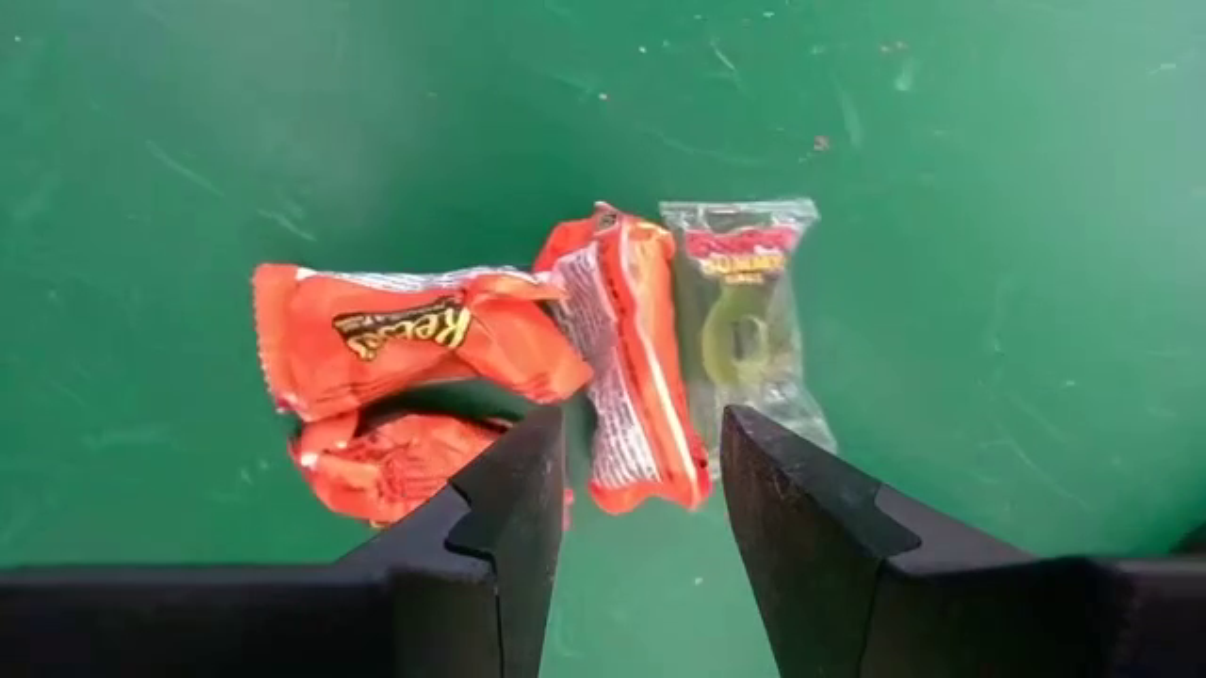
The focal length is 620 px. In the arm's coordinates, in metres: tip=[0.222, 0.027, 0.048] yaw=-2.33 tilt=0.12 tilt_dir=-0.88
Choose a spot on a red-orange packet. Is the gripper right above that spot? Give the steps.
Red-orange packet: pixel (366, 336)
Going straight down, the gripper lands at: (643, 372)
Offset right in the image ≈ -0.063 m
Offset up in the image ≈ 0.011 m
Image right, in the arm's axes = (cos(yaw), sin(yaw)) = (cos(-2.33), sin(-2.33)) = (-0.688, -0.725)
Image up, in the arm's axes = (-sin(yaw), cos(yaw)) = (0.725, -0.688)
Move = offset right × image right + offset up × image up = -0.063 × (-0.688, -0.725) + 0.011 × (0.725, -0.688) = (0.051, 0.038) m
Target = tip + move = (0.222, 0.027) + (0.051, 0.038) = (0.273, 0.065) m
Length of the move = √(0.051² + 0.038²) = 0.064 m
Lined up (within 0.02 m)? 0.064 ≥ 0.02, so no
